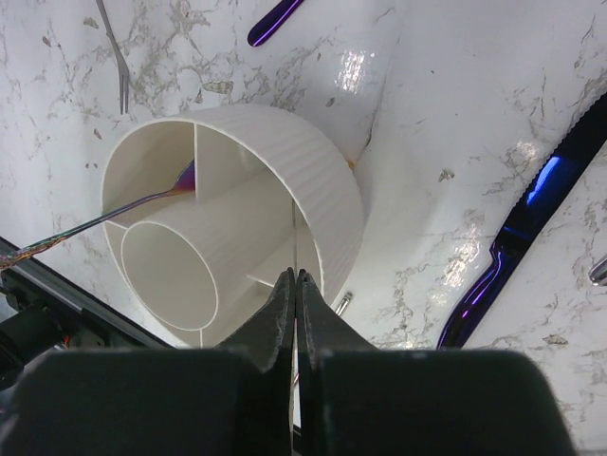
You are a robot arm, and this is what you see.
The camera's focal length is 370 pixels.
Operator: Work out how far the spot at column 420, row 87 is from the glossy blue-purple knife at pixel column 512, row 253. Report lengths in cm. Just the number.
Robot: 11.1
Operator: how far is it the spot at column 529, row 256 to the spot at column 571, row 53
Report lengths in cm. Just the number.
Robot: 11.1
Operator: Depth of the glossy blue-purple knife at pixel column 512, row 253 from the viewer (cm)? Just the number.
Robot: 22.0
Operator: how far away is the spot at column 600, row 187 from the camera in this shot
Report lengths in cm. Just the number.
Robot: 19.3
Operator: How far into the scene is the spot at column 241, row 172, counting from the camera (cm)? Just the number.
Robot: 21.5
